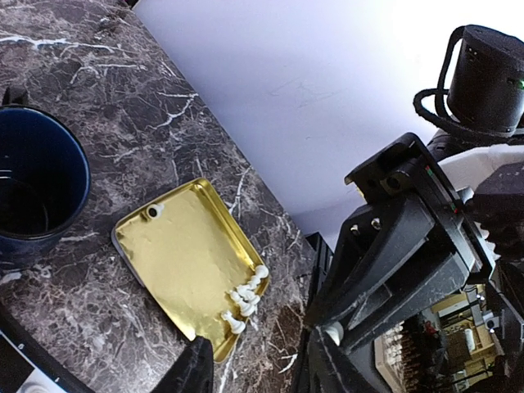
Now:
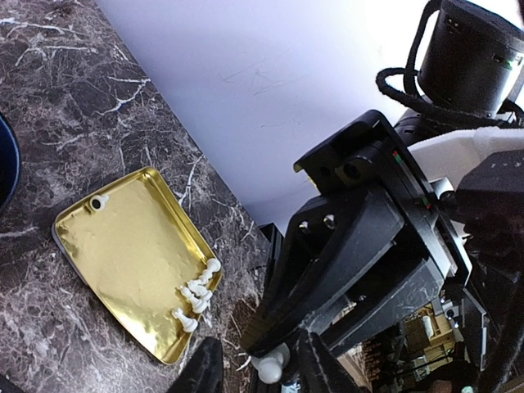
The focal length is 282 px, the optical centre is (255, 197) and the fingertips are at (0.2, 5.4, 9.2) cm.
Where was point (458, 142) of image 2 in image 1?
[477, 157]
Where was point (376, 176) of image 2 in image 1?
[412, 186]
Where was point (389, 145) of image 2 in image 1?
[422, 161]
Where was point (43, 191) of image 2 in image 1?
[103, 199]
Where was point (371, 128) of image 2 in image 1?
[408, 147]
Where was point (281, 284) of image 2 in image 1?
[336, 275]
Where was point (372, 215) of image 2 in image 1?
[409, 217]
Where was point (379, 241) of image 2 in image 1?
[415, 238]
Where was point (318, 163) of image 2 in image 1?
[365, 176]
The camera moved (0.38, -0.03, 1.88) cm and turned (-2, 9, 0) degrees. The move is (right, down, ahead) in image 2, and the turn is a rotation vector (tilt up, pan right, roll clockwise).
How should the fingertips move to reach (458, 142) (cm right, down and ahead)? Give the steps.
Match in image 1: (477, 157)
Lens distortion: too large to triangulate
Depth by eye ≈ 9.4 cm
Right of the camera ≈ 8.4 cm
Down from the camera ≈ -2.3 cm
From the fingertips = (right, down, depth) − fingertips = (8.4, -2.3, 9.4) − (0.2, 5.4, 9.2) = (8.2, -7.7, 0.2) cm
Between the fingers? no
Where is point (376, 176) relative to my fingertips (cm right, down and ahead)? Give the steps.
Match in image 1: (412, 186)
Lens distortion: too large to triangulate
Depth by eye ≈ 10.1 cm
Right of the camera ≈ 4.6 cm
Down from the camera ≈ -0.8 cm
From the fingertips = (right, down, depth) − fingertips = (4.6, -0.8, 10.1) − (0.2, 5.4, 9.2) = (4.4, -6.2, 0.9) cm
Between the fingers? no
